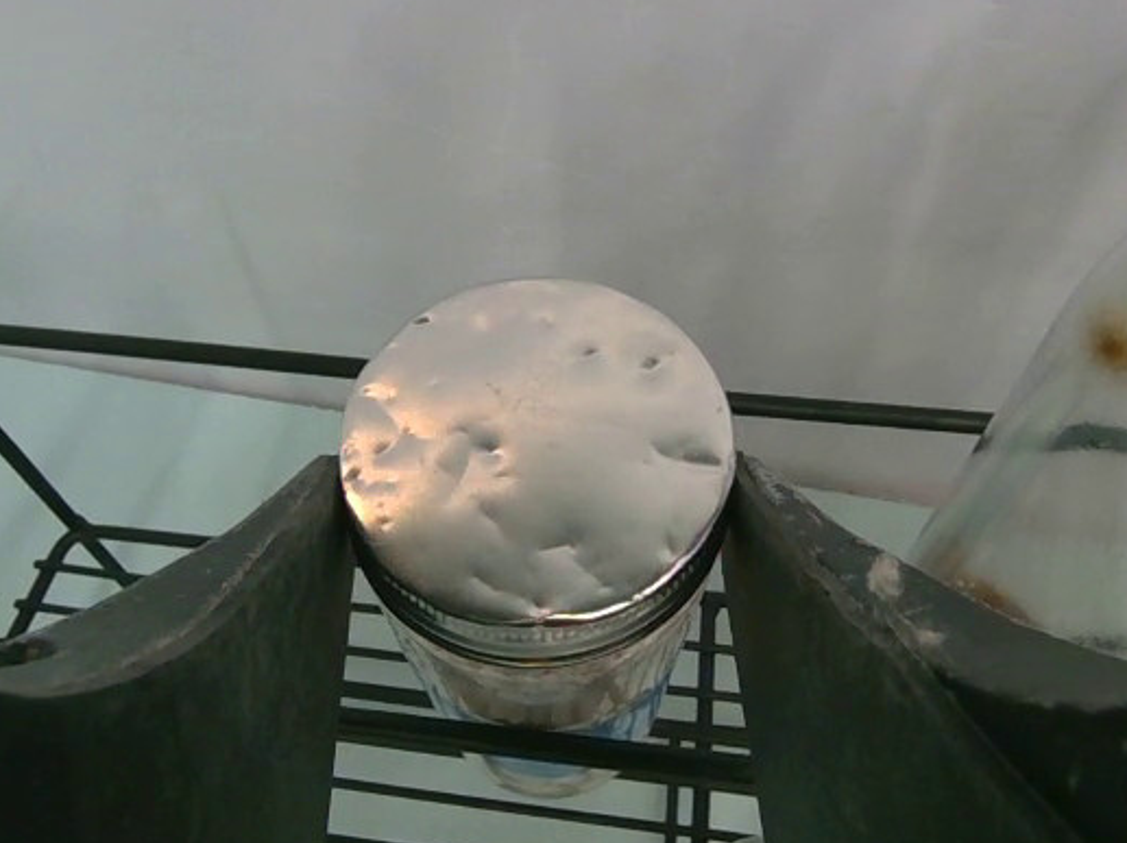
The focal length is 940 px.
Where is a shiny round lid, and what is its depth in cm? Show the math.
Position in the image: (535, 451)
Opposite edges: (343, 470), (733, 470)
Size in pixels = 733 − 343 = 390 px
Physical size ≈ 5.4 cm
Depth = focal length × physical size ÷ size in pixels = 940 × 5.4 ÷ 390 = 13.0 cm
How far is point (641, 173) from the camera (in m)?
0.34
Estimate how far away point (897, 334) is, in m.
0.38
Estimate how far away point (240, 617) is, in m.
0.09
